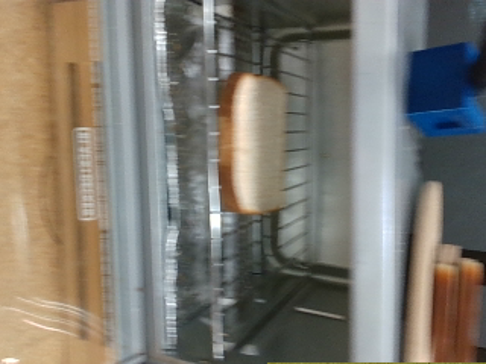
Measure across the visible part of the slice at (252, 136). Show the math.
Actual size ≈ 9.8 cm
Opposite edges: (251, 213), (253, 75)
Apparent size = sqrt((253 - 251)^2 + (213 - 75)^2) = 138 px
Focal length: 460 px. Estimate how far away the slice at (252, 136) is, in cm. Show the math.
Distance = focal length * actual size / apparent size = 460 * 9.8 / 138 = 32.7 cm
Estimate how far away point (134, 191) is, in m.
0.333
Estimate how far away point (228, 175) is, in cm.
30.9
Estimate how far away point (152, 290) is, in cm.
34.4
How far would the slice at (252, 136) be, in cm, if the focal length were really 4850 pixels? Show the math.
Distance = focal length * actual size / apparent size = 4850 * 9.8 / 138 = 344.4 cm
